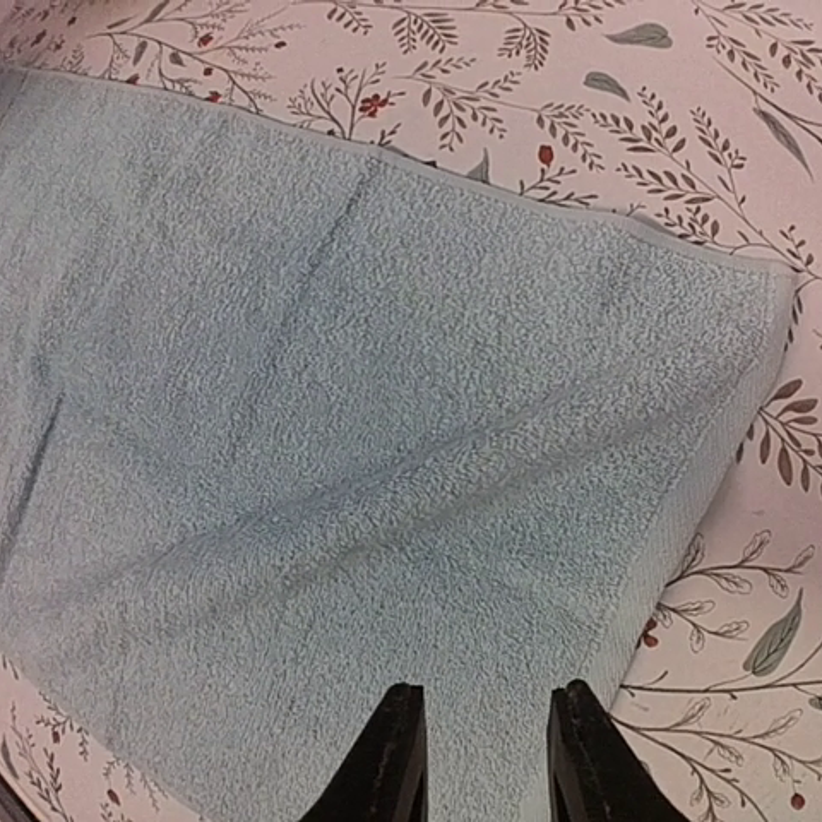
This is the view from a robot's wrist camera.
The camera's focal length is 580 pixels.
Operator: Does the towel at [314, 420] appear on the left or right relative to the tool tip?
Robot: Left.
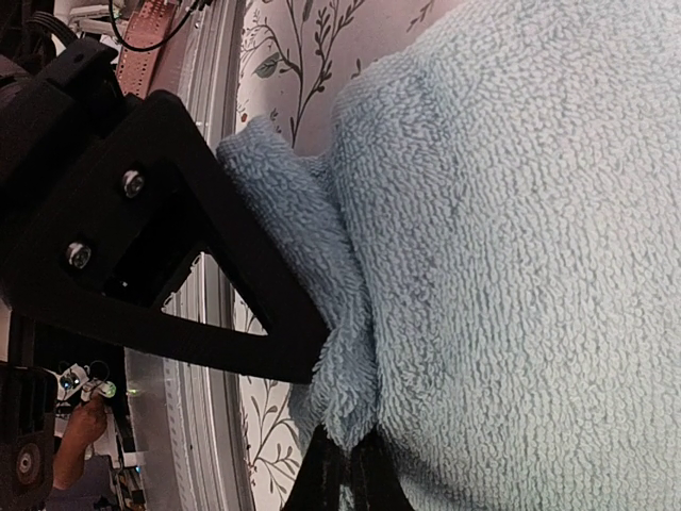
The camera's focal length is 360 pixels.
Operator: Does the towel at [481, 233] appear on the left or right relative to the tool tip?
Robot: Right.
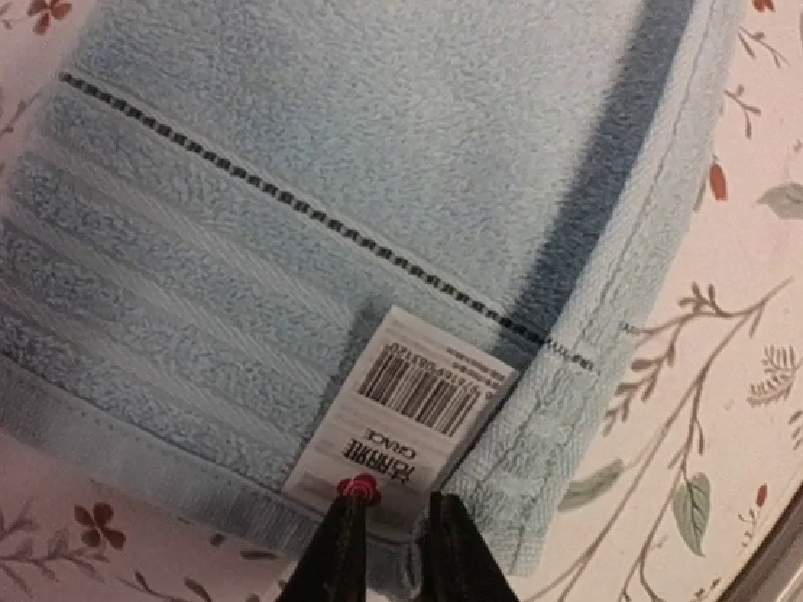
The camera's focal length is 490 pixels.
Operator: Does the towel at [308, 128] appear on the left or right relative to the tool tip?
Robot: Left.
